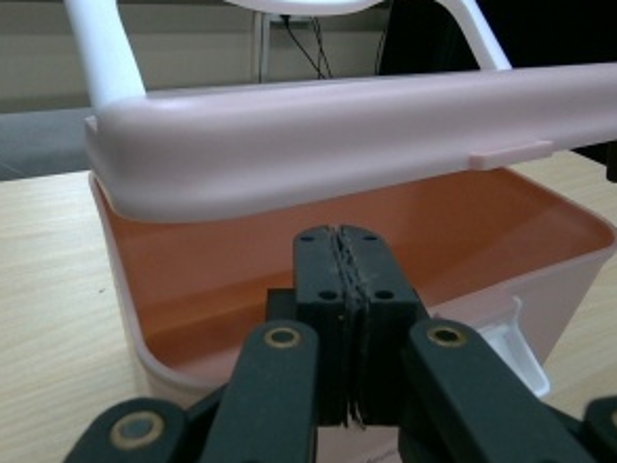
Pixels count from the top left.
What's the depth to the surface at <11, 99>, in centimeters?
~137.0 centimeters
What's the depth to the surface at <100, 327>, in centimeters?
~30.2 centimeters
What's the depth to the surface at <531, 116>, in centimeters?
~15.7 centimeters
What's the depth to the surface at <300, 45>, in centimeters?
~166.2 centimeters
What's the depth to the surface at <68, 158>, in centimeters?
~188.1 centimeters
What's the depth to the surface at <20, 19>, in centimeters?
~127.3 centimeters
